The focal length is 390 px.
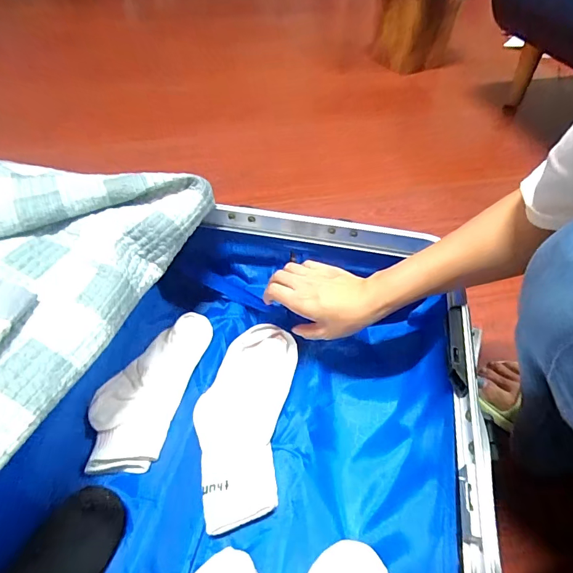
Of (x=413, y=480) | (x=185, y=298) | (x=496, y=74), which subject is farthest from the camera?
(x=496, y=74)

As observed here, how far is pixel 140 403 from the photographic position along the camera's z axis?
494 mm

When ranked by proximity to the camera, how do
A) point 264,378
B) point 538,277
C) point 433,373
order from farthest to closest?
point 264,378 > point 433,373 > point 538,277

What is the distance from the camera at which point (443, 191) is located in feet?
2.816

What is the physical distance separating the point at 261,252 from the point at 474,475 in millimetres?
374

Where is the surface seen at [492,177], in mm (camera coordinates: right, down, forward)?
(477, -252, 895)

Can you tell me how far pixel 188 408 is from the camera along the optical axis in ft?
1.618

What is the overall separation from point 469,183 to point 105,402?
2.768 ft

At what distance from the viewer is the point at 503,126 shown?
1016 millimetres

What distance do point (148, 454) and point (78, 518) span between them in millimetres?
87

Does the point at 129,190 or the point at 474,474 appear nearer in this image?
the point at 474,474

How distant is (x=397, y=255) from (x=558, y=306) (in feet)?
1.007

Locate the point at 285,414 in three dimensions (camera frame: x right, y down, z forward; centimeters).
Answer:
(-0.1, 16.3, 49.1)

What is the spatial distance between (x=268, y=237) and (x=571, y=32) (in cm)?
91.2

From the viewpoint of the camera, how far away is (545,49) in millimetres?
912

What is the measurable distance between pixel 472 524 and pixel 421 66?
1.363m

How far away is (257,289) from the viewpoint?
0.575m

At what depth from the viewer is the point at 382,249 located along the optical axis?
0.508 metres

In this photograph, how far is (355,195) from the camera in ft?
2.673

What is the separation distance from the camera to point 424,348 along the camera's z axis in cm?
49.7

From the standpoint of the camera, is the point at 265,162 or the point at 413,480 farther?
the point at 265,162

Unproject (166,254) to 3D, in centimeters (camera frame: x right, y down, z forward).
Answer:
(-15.0, -4.0, 48.3)
